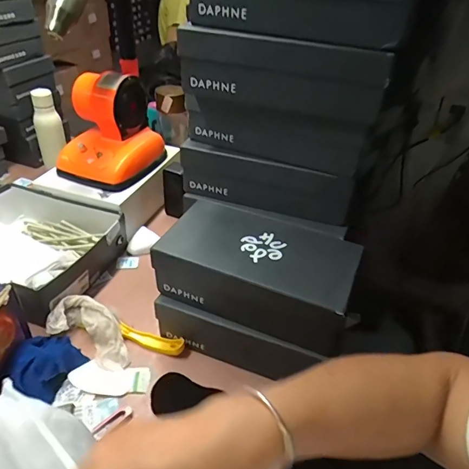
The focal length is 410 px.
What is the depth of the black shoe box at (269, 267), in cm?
66.1
